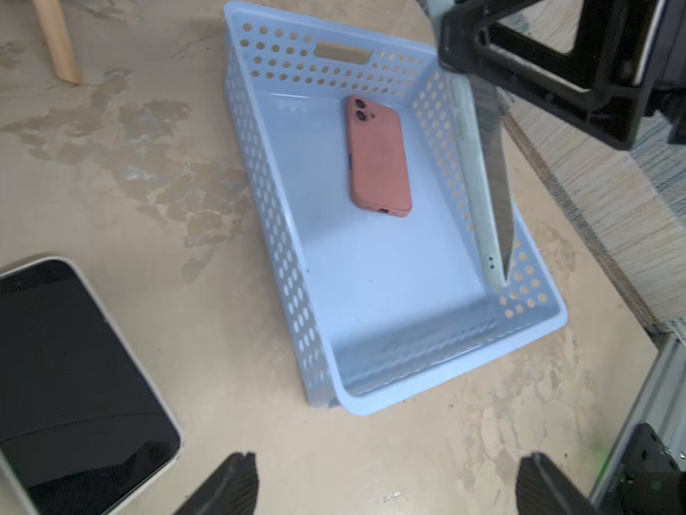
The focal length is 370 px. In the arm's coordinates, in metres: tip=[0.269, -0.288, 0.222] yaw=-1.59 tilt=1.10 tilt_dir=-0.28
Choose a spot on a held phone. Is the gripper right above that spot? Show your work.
Held phone: at (487, 169)
Going straight down, the gripper lands at: (253, 496)
Offset right in the image ≈ 0.041 m
Offset up in the image ≈ 0.111 m
Image right, in the arm's axes = (cos(yaw), sin(yaw)) = (cos(-1.59), sin(-1.59)) = (-0.019, -1.000)
Image up, in the arm's axes = (-sin(yaw), cos(yaw)) = (1.000, -0.019)
Move = offset right × image right + offset up × image up = 0.041 × (-0.019, -1.000) + 0.111 × (1.000, -0.019) = (0.110, -0.043) m
Goal = tip + move = (0.269, -0.288) + (0.110, -0.043) = (0.379, -0.331) m
Length of the move = √(0.110² + (-0.043)²) = 0.118 m
Lined up (within 0.02 m)? 0.118 ≥ 0.02, so no
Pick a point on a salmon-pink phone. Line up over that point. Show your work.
Salmon-pink phone: at (379, 164)
Going straight down, the gripper lands at: (253, 496)
Offset right in the image ≈ 0.073 m
Offset up in the image ≈ 0.299 m
Image right, in the arm's axes = (cos(yaw), sin(yaw)) = (cos(-1.59), sin(-1.59)) = (-0.019, -1.000)
Image up, in the arm's axes = (-sin(yaw), cos(yaw)) = (1.000, -0.019)
Move = offset right × image right + offset up × image up = 0.073 × (-0.019, -1.000) + 0.299 × (1.000, -0.019) = (0.298, -0.079) m
Goal = tip + move = (0.269, -0.288) + (0.298, -0.079) = (0.567, -0.367) m
Length of the move = √(0.298² + (-0.079)²) = 0.308 m
Lined up to begin with (within 0.02 m)? 0.308 ≥ 0.02, so no
